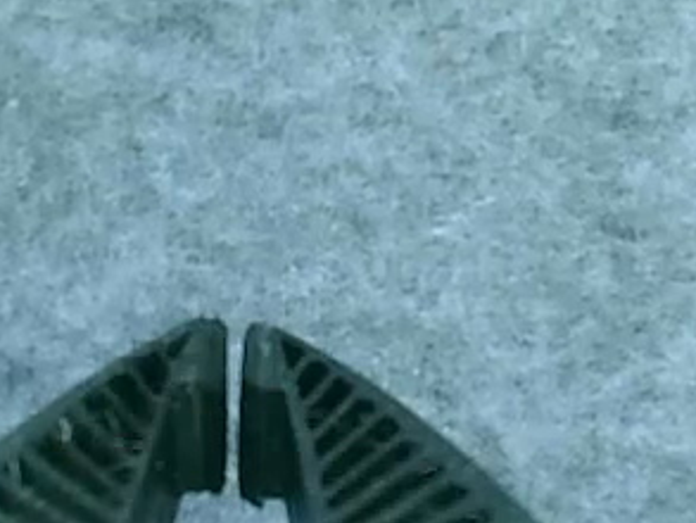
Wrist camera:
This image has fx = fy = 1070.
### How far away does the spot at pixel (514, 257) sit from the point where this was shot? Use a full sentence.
The distance between the lens and the spot at pixel (514, 257) is 15.9 centimetres.

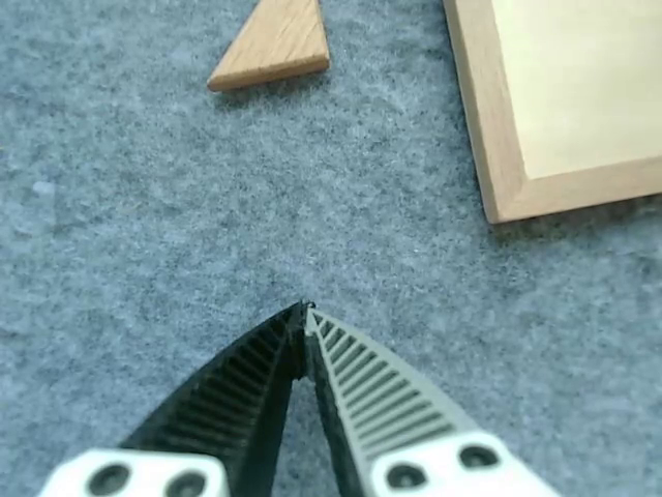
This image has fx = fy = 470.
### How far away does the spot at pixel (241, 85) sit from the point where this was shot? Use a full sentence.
The distance between the lens and the spot at pixel (241, 85) is 13.1 centimetres.

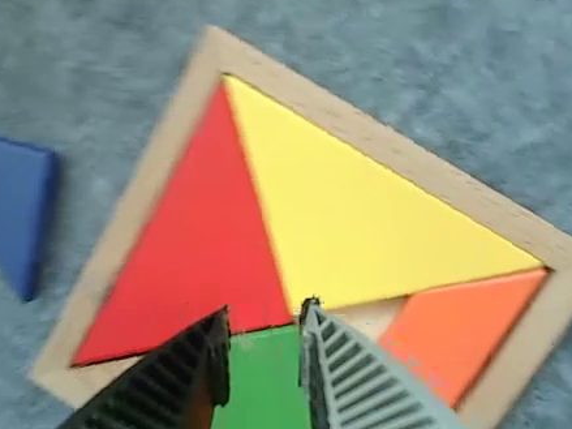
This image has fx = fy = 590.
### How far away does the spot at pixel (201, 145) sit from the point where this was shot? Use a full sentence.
The distance between the lens and the spot at pixel (201, 145) is 16.6 centimetres.

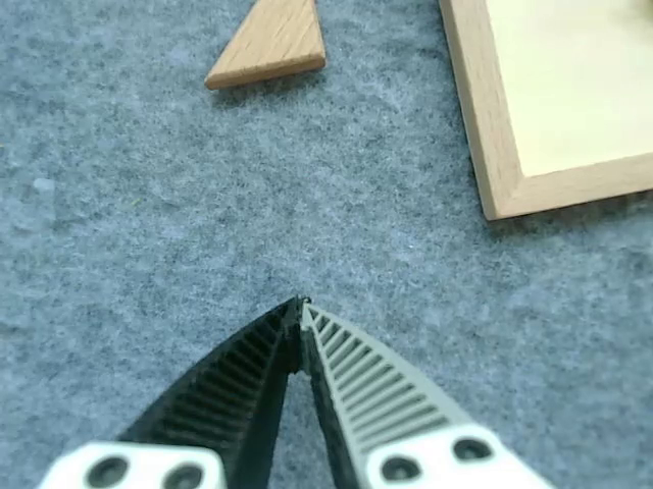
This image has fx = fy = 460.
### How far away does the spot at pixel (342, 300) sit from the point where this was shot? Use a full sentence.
The distance between the lens and the spot at pixel (342, 300) is 13.2 centimetres.

